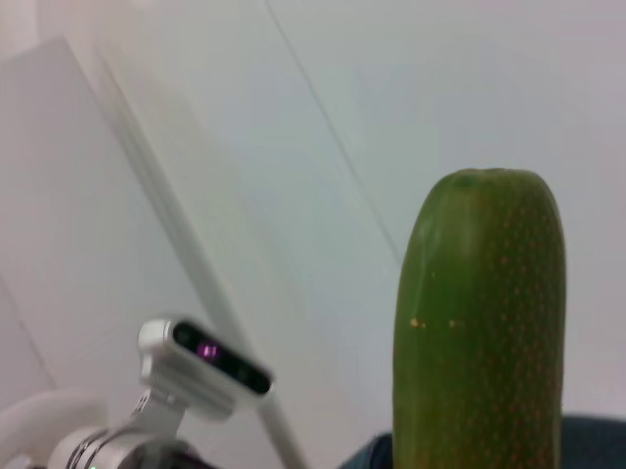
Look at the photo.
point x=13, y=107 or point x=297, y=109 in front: point x=297, y=109
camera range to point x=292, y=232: 0.889m
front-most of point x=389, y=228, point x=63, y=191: point x=389, y=228
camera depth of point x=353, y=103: 0.651m
